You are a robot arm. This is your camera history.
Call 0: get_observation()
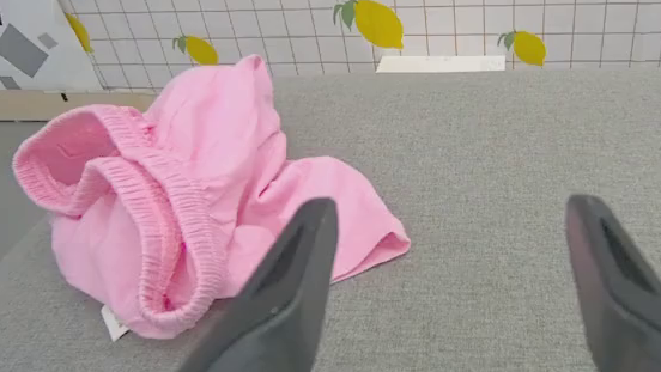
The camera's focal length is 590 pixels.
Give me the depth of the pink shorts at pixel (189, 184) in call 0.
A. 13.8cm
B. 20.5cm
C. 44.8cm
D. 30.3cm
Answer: D. 30.3cm
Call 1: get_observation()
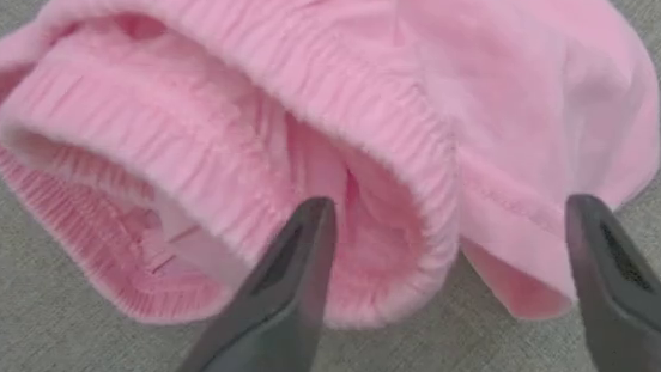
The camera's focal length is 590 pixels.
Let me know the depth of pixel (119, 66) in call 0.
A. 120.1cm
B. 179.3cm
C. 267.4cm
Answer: A. 120.1cm
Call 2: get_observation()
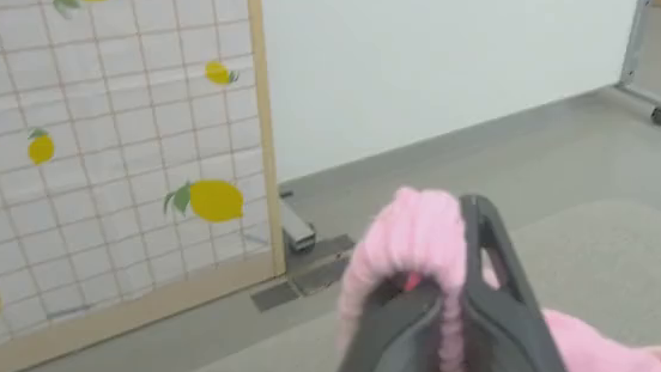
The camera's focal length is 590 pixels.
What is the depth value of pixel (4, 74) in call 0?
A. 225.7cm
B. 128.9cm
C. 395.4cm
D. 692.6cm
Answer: B. 128.9cm
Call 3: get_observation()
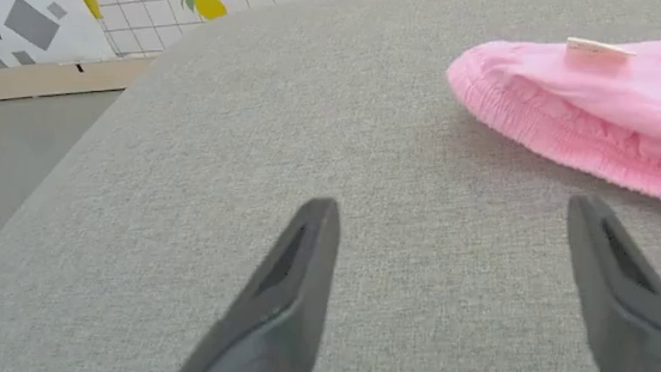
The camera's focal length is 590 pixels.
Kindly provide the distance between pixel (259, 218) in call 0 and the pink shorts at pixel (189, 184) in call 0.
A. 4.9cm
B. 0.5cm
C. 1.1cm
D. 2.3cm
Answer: A. 4.9cm
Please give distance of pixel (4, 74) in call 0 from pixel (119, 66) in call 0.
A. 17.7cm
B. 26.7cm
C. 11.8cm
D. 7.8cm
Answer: B. 26.7cm
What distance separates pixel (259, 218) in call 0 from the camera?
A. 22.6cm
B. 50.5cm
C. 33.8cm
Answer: C. 33.8cm
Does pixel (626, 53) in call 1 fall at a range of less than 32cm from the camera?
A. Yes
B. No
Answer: A. Yes
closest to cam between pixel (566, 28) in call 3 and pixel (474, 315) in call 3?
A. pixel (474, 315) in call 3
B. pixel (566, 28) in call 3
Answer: A. pixel (474, 315) in call 3
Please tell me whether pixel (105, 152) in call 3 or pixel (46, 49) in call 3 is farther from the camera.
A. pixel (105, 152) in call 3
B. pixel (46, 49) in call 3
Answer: B. pixel (46, 49) in call 3
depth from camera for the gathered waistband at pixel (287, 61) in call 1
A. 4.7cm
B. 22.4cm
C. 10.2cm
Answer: C. 10.2cm
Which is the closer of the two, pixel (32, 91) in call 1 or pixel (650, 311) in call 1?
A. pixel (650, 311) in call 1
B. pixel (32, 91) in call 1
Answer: A. pixel (650, 311) in call 1
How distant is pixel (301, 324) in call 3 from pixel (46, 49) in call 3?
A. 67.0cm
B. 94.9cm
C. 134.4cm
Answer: C. 134.4cm
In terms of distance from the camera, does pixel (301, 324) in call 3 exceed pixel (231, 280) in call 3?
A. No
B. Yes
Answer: A. No
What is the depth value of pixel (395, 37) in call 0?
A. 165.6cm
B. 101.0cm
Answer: B. 101.0cm
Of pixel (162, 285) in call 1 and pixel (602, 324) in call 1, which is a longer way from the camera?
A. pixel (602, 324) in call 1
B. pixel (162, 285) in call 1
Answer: B. pixel (162, 285) in call 1
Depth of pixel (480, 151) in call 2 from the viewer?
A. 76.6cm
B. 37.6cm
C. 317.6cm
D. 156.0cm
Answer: D. 156.0cm
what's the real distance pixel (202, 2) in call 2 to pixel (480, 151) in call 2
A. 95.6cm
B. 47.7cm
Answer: A. 95.6cm
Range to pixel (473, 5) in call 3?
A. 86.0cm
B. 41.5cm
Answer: B. 41.5cm
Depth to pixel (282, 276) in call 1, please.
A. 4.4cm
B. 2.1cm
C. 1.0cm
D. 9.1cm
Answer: D. 9.1cm
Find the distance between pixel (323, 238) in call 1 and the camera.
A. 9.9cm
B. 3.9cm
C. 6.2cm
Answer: A. 9.9cm
